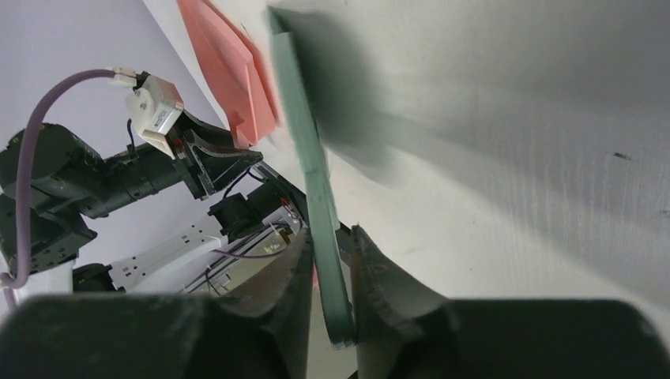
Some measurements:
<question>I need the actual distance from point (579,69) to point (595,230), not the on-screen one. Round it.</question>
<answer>About 0.06 meters.</answer>
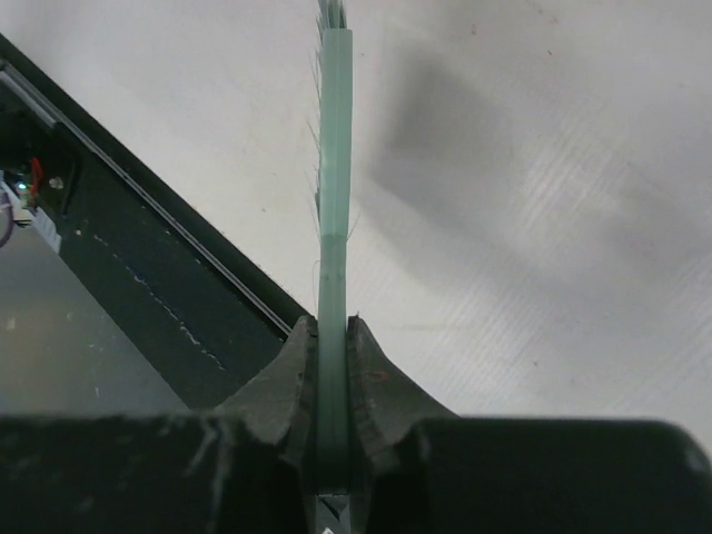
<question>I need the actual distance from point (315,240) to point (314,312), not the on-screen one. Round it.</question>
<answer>About 0.05 meters.</answer>
